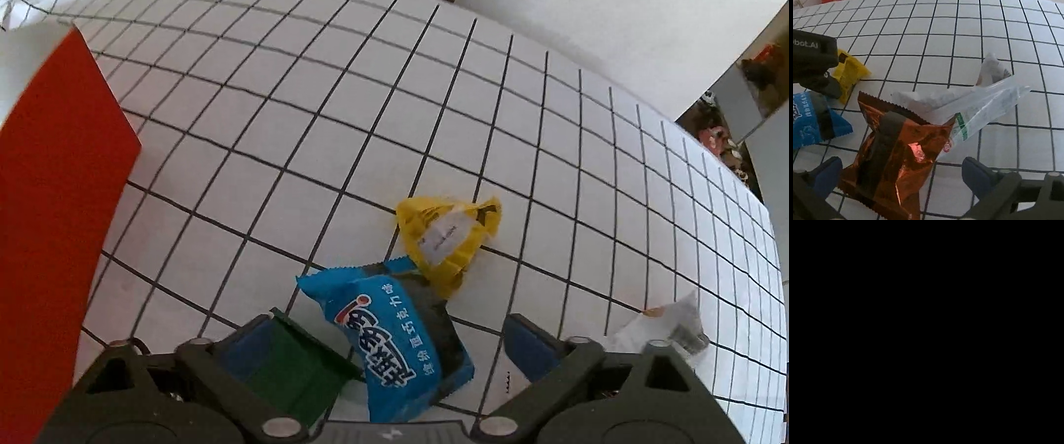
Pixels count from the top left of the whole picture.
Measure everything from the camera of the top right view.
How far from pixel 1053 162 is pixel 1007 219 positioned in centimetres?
15.3

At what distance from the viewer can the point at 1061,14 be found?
31.4cm

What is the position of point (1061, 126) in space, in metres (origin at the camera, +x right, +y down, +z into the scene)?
(0.138, 0.016, 0.200)

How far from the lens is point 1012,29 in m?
0.295

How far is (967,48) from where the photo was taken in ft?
0.909

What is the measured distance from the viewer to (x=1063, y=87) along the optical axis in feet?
0.746

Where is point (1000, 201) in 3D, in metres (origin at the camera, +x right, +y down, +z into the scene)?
(0.025, 0.031, 0.069)

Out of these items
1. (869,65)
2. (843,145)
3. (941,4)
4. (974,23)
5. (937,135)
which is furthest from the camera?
(941,4)

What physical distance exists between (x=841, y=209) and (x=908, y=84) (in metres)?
0.152

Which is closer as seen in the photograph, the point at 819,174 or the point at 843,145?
the point at 819,174

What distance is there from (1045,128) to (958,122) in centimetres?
9.4

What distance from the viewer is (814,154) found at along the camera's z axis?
8.25 inches

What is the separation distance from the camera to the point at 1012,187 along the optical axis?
0.256ft

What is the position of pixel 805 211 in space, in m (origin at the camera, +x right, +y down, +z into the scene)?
(-0.039, 0.034, 0.059)

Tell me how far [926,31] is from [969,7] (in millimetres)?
97

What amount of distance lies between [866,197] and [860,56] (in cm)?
20.5

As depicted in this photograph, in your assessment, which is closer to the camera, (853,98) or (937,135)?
(937,135)

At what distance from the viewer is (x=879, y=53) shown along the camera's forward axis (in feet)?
0.955

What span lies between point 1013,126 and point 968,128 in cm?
5.2

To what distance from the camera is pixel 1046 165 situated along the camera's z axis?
0.179m

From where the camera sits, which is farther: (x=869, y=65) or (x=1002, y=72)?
(x=869, y=65)

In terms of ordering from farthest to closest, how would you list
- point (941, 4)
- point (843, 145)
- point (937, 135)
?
point (941, 4), point (843, 145), point (937, 135)

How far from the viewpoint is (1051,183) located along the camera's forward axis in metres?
0.078
